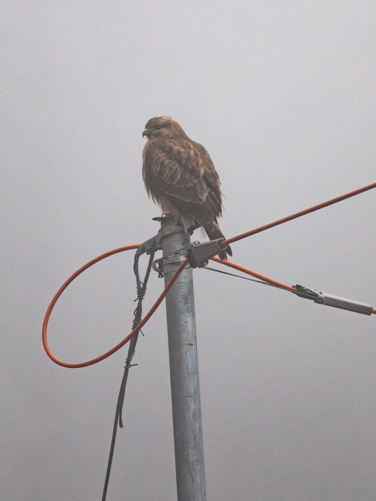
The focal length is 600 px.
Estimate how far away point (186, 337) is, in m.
1.614
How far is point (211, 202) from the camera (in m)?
1.997
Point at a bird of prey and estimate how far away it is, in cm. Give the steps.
Pixel: (181, 178)
Edge pixels: (150, 118), (225, 258)
Size in the image = √((225 - 150)² + (258 - 118)²) = 159 px
Real size ≈ 54.2 cm
Distance from the camera = focal length · real size / size in the image = 600 · 54.2 / 159 = 204.5 cm
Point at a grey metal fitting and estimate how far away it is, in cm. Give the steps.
Pixel: (203, 252)
Edge pixels: (189, 261), (224, 239)
Size in the image = √((224 - 189)² + (261 - 239)²) = 41 px
Real size ≈ 10.9 cm
Distance from the camera = focal length · real size / size in the image = 600 · 10.9 / 41 = 159.5 cm
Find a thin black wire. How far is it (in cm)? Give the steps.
Pixel: (245, 278)
Edge pixels: (202, 267), (291, 291)
Size in the image = √((291 - 202)² + (291 - 267)²) = 92 px
Real size ≈ 26.5 cm
Distance from the camera = focal length · real size / size in the image = 600 · 26.5 / 92 = 172.8 cm
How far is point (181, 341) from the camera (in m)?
1.612
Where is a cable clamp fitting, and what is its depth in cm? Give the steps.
Pixel: (332, 300)
Edge pixels: (293, 286), (371, 311)
Size in the image = √((371 - 293)² + (311 - 286)²) = 82 px
Real size ≈ 22.7 cm
Distance from the camera = focal length · real size / size in the image = 600 · 22.7 / 82 = 166.1 cm
